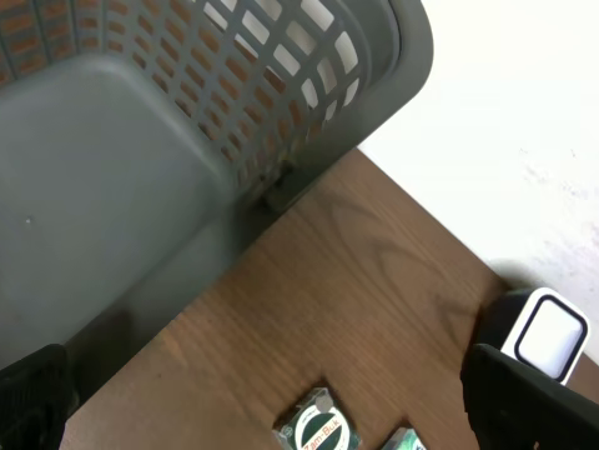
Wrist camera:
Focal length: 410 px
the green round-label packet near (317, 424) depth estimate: 39 centimetres.
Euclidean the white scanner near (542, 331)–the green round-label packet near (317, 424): 28 centimetres.
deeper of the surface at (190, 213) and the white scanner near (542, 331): The white scanner near (542, 331).
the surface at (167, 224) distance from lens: 38 centimetres.
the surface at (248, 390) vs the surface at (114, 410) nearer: The surface at (114, 410).
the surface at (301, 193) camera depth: 16 centimetres.
